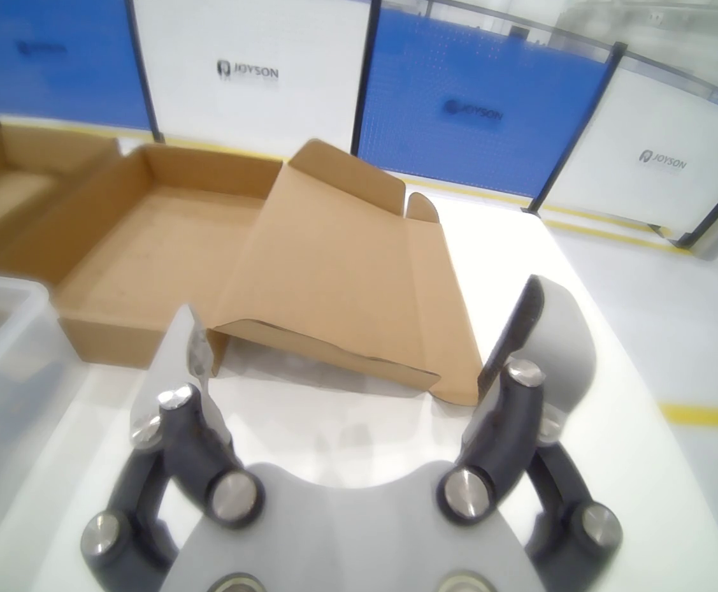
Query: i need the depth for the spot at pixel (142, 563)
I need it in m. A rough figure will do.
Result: About 0.06 m.
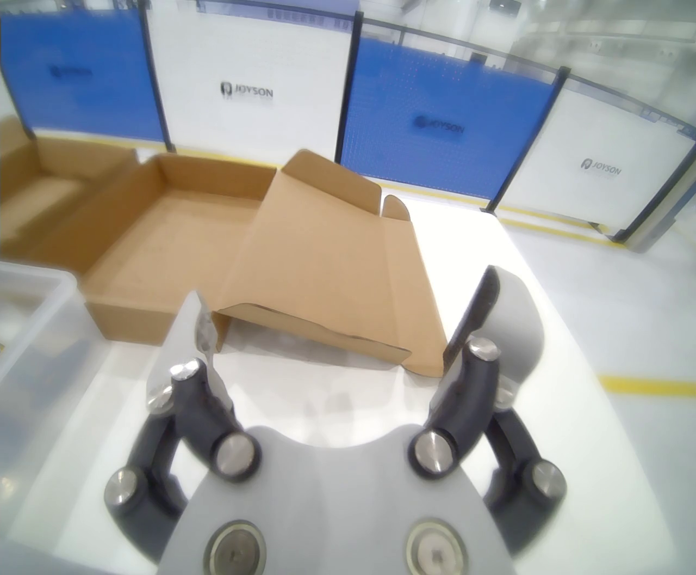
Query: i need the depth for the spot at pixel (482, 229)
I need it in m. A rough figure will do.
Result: About 0.54 m.
